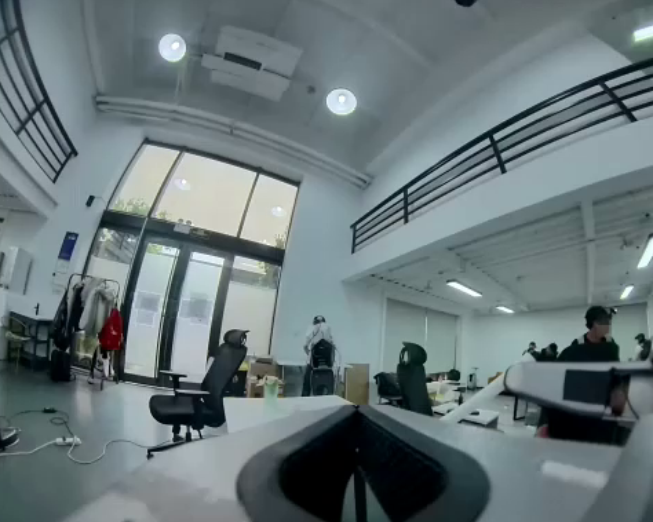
Along the camera's viewing axis, the surface at [380, 108] is 367 centimeters out.
In the comparison between the surface at [211, 132] and the surface at [491, 163], the closer to the camera is the surface at [491, 163].
The distance between the lens and the surface at [393, 256] is 289 centimeters.
Comparing the surface at [400, 272] and the surface at [251, 356], the more distant object is the surface at [400, 272].
In this image, the depth of the surface at [408, 193] is roughly 316 centimeters.
The surface at [393, 256] and the surface at [251, 356] are 282 centimeters apart.
Going straight from the surface at [380, 108] to the surface at [400, 272] covers 328 centimeters.
